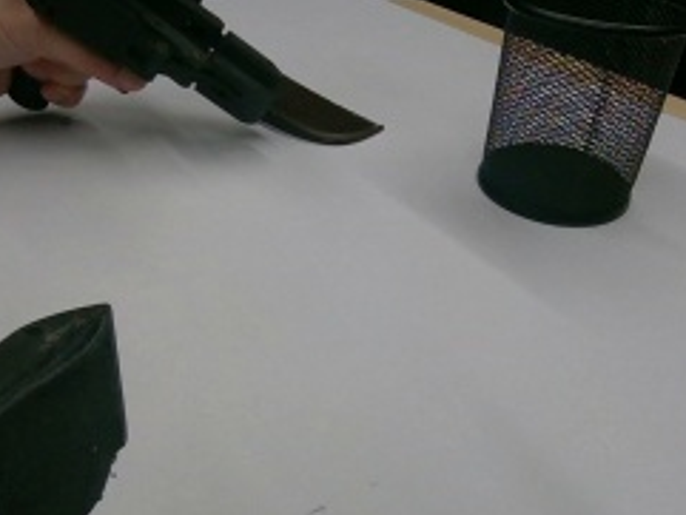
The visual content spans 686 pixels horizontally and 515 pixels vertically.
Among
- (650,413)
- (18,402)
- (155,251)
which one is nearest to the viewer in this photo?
(18,402)

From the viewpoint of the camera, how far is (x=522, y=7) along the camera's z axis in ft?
0.897

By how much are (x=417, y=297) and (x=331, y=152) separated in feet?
0.457

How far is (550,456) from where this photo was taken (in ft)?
0.644

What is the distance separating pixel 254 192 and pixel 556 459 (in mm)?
202

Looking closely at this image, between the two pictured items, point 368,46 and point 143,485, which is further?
point 368,46

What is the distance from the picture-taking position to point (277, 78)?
1.194 feet

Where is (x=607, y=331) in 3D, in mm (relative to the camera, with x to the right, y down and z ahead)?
(108, 30, 247)

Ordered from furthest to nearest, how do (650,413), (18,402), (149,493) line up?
(650,413) → (149,493) → (18,402)

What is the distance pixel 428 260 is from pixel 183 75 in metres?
0.172

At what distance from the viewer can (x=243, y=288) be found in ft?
0.865

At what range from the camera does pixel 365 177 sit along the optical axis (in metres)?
0.345

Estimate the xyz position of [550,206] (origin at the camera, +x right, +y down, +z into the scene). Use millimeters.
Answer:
(104, -26, 308)

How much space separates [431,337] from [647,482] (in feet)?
0.297

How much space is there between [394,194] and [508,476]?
176mm

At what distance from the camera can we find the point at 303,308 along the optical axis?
25.4 cm

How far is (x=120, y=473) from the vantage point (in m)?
0.189

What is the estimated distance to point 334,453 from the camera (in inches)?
7.73

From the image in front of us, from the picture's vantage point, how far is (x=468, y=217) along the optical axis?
0.315 metres

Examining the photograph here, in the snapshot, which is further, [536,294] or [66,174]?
[66,174]

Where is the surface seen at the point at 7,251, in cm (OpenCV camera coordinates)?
(-14.9, -0.2, 28.1)

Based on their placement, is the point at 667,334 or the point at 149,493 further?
the point at 667,334

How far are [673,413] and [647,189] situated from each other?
172mm
